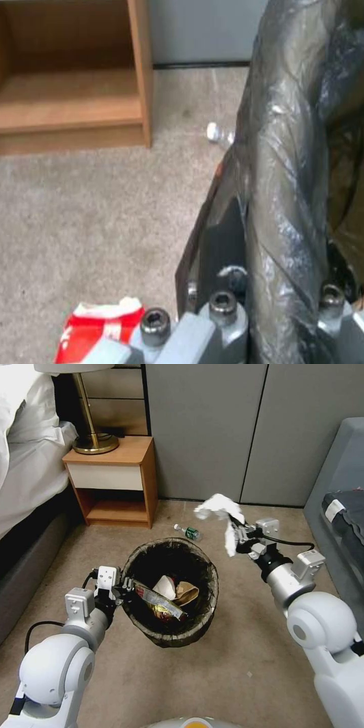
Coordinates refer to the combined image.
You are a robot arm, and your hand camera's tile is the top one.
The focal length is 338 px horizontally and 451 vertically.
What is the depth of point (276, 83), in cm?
12.6
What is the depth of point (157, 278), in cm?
59.3
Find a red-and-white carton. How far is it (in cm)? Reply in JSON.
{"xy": [97, 323], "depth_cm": 50.4}
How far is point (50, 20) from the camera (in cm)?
89.9
